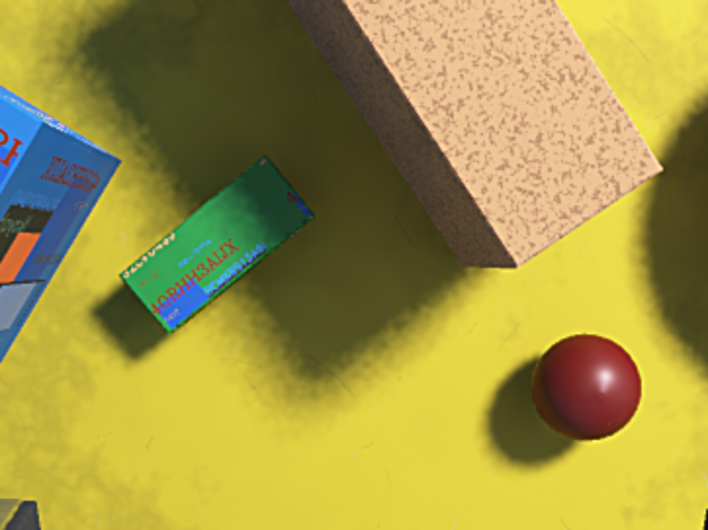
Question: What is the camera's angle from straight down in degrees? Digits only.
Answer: 2

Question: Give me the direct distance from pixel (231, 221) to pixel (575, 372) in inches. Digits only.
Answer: 5

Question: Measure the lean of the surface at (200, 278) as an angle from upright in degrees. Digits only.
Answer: 90

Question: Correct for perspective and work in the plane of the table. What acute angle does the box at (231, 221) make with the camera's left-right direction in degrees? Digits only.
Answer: 39

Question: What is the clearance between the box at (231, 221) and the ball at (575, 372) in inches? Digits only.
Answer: 4

